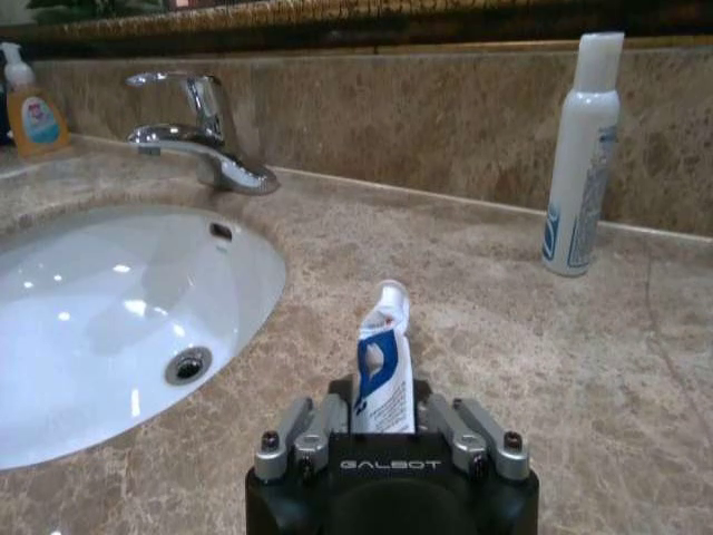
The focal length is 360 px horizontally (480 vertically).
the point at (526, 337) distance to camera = 10.1 inches.
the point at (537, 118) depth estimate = 14.4 inches.
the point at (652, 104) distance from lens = 12.4 inches.
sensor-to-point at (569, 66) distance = 13.4 inches.
